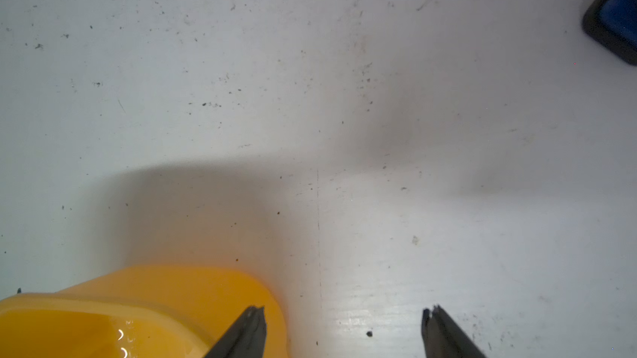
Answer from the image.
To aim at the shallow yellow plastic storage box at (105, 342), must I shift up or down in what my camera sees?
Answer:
down
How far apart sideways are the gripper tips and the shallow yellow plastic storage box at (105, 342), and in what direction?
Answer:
17.3 centimetres to the left
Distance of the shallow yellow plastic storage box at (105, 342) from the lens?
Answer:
18.6 centimetres
